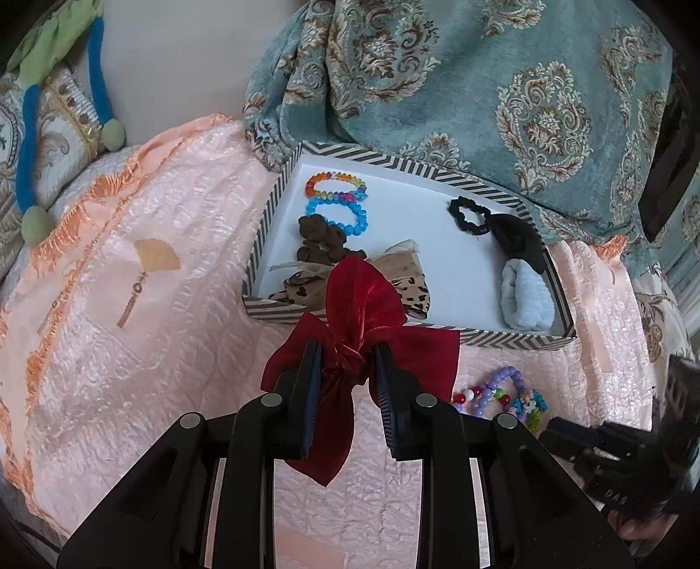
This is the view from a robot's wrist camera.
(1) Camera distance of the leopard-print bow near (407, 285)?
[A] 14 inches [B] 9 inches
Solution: B
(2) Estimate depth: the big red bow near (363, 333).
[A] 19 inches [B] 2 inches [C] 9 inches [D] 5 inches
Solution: D
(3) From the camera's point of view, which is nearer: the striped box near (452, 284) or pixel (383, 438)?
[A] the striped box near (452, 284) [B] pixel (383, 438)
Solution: B
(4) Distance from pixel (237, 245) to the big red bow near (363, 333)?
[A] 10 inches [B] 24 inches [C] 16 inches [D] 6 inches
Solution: D
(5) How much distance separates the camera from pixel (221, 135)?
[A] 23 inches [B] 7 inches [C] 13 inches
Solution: C
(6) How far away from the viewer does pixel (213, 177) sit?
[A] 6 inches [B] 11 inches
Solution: B
